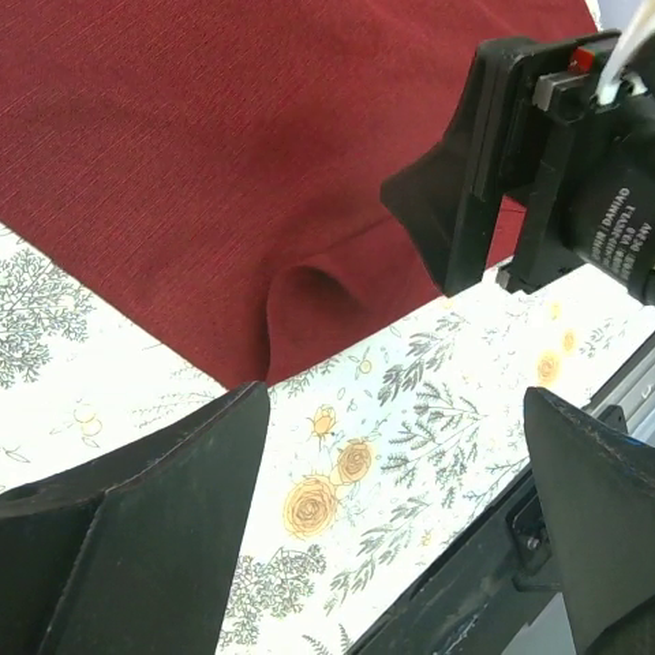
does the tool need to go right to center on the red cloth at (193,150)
No.
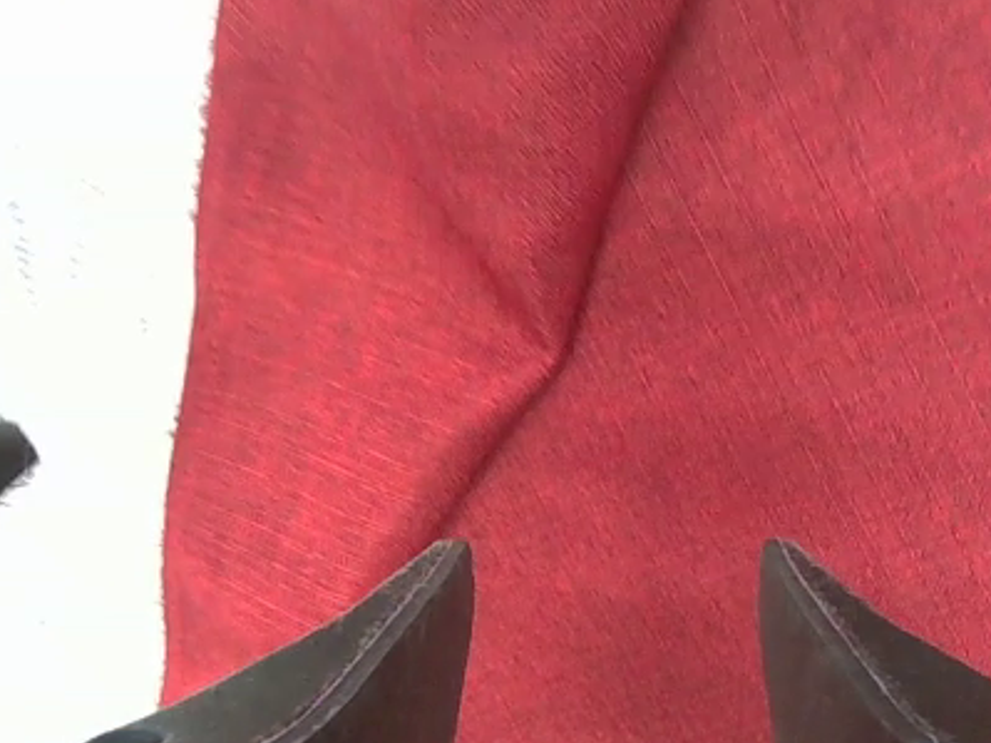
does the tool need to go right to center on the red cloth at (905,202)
Yes.
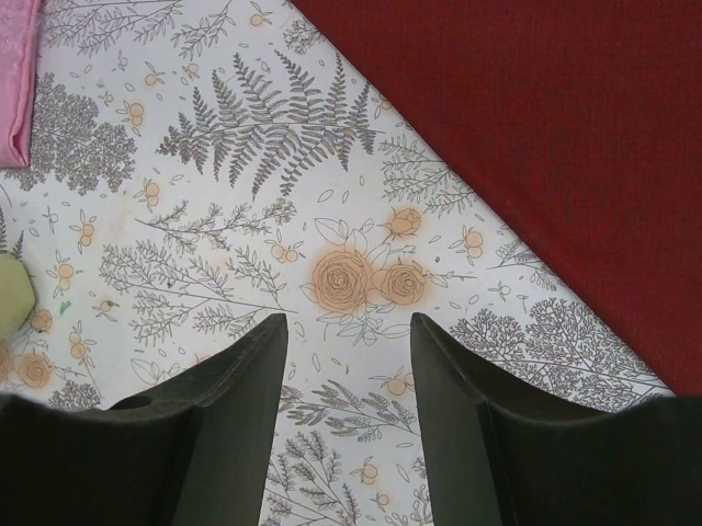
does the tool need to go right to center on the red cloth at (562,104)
Yes.
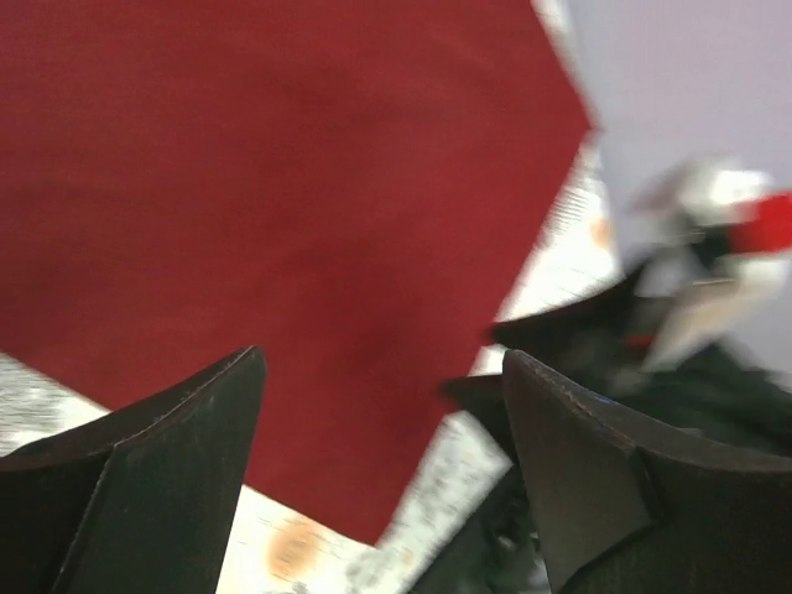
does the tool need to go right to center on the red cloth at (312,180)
No.
